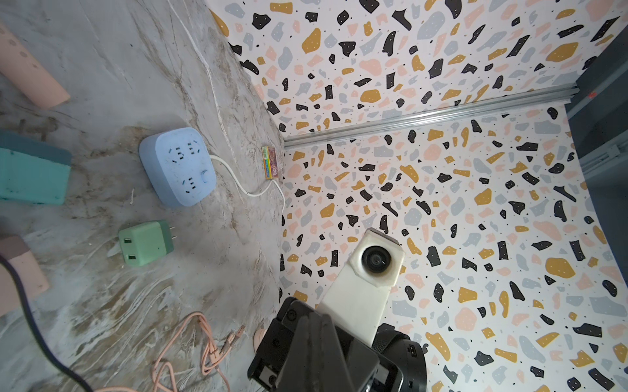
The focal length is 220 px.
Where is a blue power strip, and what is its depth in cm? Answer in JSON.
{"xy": [177, 166], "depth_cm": 29.3}
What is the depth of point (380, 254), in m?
0.167
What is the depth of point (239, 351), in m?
0.442
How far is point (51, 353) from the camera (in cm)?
18.5
